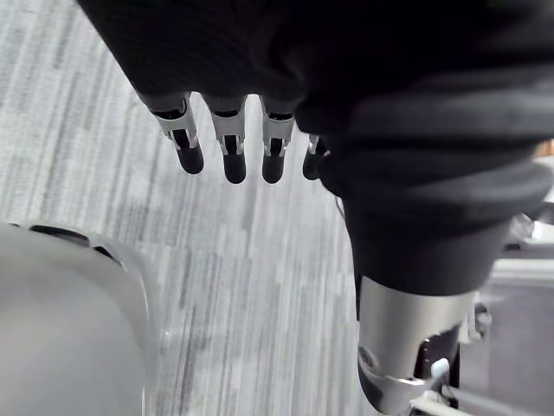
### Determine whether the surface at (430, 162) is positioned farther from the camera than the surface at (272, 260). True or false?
False.

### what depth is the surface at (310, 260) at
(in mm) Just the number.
889

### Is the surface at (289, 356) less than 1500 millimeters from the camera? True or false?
True.

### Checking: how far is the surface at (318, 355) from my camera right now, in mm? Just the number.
904

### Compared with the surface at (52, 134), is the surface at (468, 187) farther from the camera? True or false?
False.

